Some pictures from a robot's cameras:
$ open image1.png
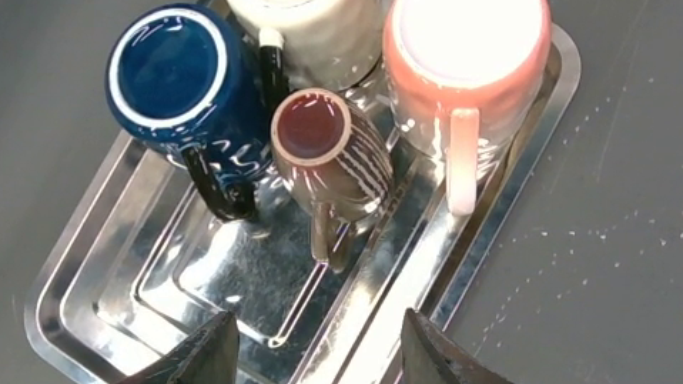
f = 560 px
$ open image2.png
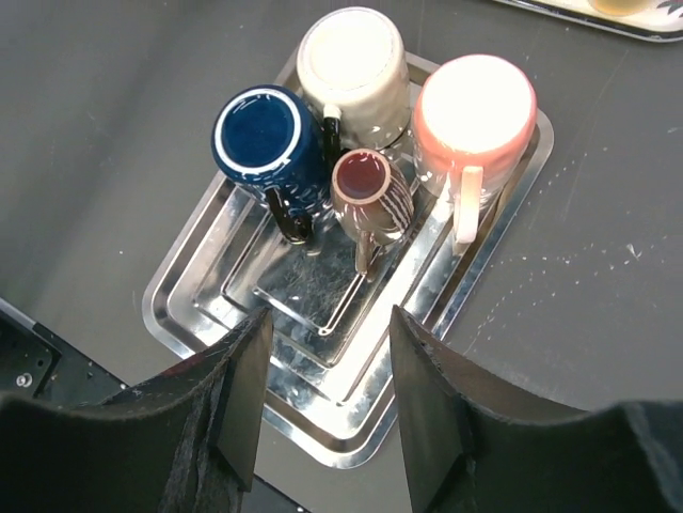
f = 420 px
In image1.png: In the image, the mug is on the left.
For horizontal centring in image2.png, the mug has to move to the left.
